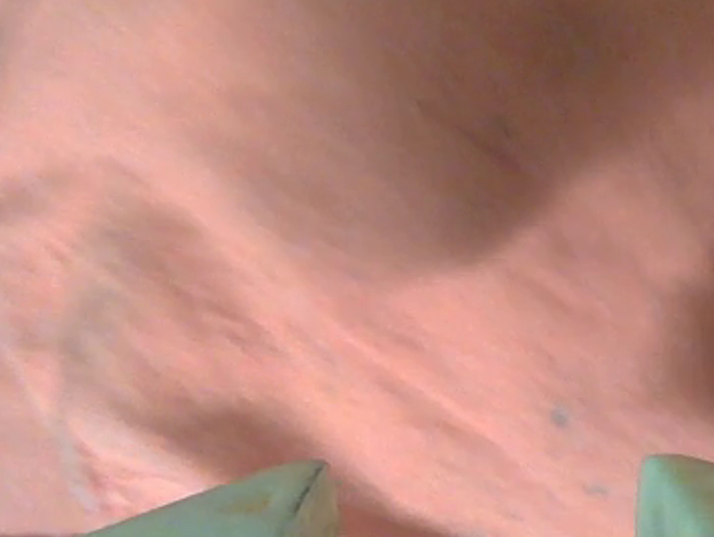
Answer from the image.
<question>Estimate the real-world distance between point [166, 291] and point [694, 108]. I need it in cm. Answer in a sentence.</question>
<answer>As the crow flies, point [166, 291] to point [694, 108] is 11.8cm.</answer>
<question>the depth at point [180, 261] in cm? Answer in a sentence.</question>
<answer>In this image, the depth of point [180, 261] is roughly 16.7cm.</answer>
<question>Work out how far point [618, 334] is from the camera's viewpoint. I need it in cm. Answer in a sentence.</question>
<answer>The z-distance from the camera to point [618, 334] is 11.3cm.</answer>
